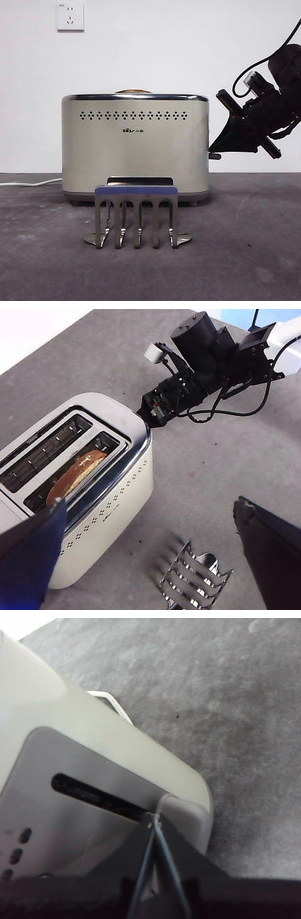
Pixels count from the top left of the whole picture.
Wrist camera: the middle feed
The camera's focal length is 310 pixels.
The camera depth at the bread near (77, 478) is sixteen inches.
Horizontally, the bread near (77, 478) is offset from the gripper to the left.
